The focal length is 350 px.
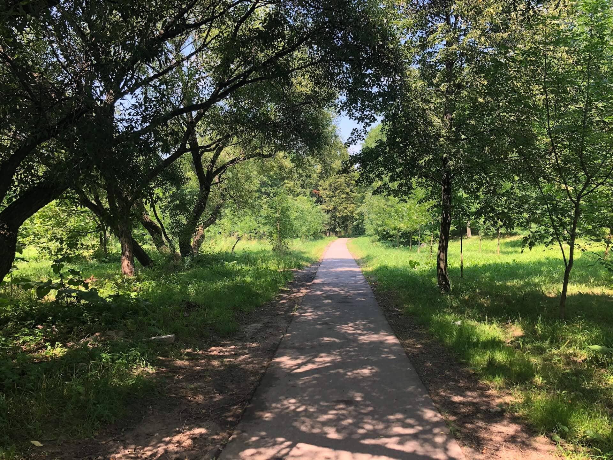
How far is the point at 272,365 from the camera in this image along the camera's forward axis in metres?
4.80

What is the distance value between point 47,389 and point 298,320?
4.49 metres

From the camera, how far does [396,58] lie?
6961mm

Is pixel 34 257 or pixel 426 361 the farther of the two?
pixel 34 257

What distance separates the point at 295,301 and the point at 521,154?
607cm

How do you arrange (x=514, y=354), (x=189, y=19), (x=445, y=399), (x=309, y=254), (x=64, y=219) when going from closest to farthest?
1. (x=445, y=399)
2. (x=514, y=354)
3. (x=189, y=19)
4. (x=64, y=219)
5. (x=309, y=254)

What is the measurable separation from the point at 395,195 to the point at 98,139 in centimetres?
782

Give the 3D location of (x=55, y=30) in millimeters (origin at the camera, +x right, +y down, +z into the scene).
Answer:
(-2677, -2125, 3682)

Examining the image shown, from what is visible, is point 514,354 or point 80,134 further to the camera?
point 514,354

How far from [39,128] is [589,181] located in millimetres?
8040

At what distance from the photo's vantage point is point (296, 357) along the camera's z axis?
16.6 ft

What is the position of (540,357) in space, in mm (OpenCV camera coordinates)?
(3164, 1728, 4680)

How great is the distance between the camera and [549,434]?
3102 mm

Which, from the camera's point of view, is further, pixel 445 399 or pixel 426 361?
pixel 426 361

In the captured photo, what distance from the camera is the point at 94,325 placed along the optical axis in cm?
504

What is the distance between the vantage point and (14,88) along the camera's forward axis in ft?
14.3

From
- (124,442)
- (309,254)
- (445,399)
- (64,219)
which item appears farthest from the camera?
(309,254)

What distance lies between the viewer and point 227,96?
8.86 meters

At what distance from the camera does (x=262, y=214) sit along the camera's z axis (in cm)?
1952

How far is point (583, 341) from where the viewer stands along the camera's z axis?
4.93 meters

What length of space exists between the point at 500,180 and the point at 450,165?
1.08 meters

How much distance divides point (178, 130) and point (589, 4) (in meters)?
7.83

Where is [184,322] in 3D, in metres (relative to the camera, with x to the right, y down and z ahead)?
(-2.13, 1.61, 6.03)
